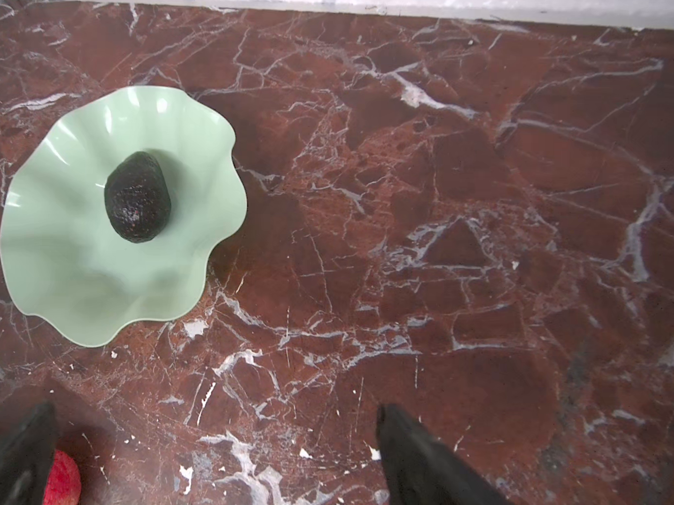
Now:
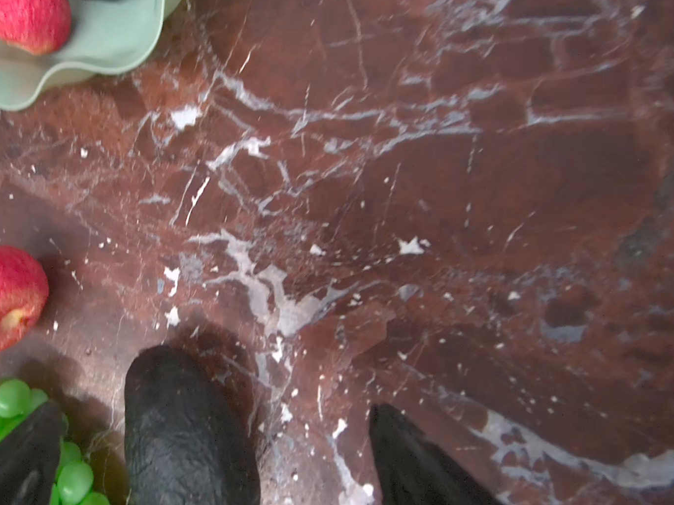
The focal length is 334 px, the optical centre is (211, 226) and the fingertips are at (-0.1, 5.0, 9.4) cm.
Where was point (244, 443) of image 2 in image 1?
out of view
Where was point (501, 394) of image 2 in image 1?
out of view
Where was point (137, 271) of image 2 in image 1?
[157, 468]
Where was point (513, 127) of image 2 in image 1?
[444, 351]
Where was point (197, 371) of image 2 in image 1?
out of view
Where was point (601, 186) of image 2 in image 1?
[516, 405]
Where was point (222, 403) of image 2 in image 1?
out of view
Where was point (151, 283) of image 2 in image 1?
[168, 481]
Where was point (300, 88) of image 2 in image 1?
[282, 309]
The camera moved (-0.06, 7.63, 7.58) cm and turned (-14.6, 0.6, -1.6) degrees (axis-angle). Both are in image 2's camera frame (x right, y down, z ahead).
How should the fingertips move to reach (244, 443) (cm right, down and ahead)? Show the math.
Match in image 1: out of view, so can't triangulate
Depth ≈ 16.0 cm
Right of the camera ≈ 1.6 cm
Down from the camera ≈ 9.8 cm
From the fingertips = (right, down, depth) - fingertips = (1.6, 9.8, 16.0) - (-0.1, 5.0, 9.4) = (1.7, 4.8, 6.6) cm
Between the fingers? no
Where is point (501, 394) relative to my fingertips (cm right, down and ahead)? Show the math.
Match in image 1: out of view, so can't triangulate
Depth ≈ 16.6 cm
Right of the camera ≈ 14.5 cm
Down from the camera ≈ 7.9 cm
From the fingertips = (right, down, depth) - fingertips = (14.5, 7.9, 16.6) - (-0.1, 5.0, 9.4) = (14.6, 2.9, 7.2) cm
Between the fingers? no
